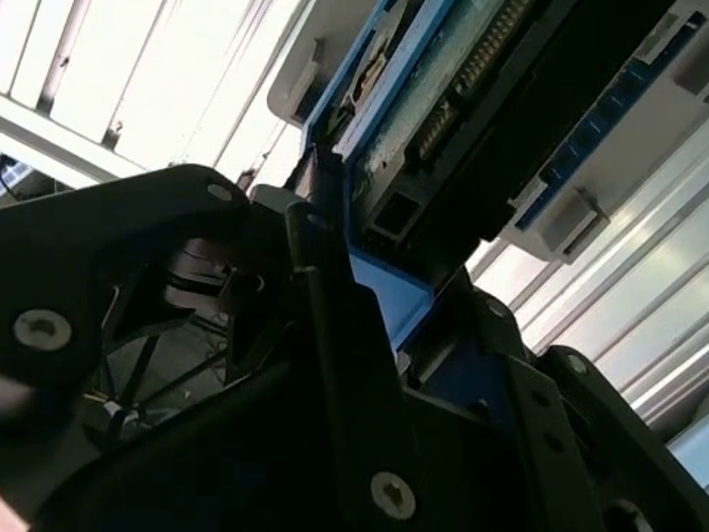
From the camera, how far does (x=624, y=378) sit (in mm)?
444

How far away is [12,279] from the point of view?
0.070 m

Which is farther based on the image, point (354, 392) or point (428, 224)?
point (428, 224)

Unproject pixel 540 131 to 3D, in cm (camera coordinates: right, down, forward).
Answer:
(3.5, -2.6, 11.2)

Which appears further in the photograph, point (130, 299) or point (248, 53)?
point (248, 53)

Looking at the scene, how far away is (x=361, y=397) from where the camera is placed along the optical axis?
76 mm

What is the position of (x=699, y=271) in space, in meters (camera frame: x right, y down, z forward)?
(0.228, 0.004, 0.393)

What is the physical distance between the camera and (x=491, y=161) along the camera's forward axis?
0.116 m

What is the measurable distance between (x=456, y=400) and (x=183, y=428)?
0.058 meters

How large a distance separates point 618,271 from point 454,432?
0.345 meters

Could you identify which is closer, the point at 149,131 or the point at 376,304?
the point at 376,304

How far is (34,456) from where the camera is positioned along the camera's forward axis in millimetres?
63

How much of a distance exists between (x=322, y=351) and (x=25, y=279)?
0.039m

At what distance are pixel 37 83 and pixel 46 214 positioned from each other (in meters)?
0.288

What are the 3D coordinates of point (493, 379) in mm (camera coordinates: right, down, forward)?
(24, 20, 102)

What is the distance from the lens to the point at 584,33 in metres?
0.103

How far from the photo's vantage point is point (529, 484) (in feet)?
0.259

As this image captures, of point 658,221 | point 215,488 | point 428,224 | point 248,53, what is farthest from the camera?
point 658,221

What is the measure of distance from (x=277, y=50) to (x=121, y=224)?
24.8cm

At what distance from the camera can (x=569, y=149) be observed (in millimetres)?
322

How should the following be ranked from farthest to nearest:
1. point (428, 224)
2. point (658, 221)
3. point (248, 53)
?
1. point (658, 221)
2. point (248, 53)
3. point (428, 224)

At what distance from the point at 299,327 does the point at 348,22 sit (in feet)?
0.805

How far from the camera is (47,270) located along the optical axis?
0.074 m
